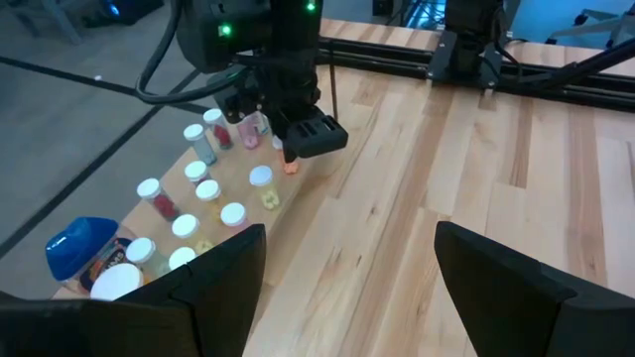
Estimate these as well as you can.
Lateral shift needed to align the end effector with the small yellow bottle at 208,189?
Left 13.9cm.

Quick check: fingertips to the small yellow bottle at 208,189, along the approach axis, how far?
24.5cm.

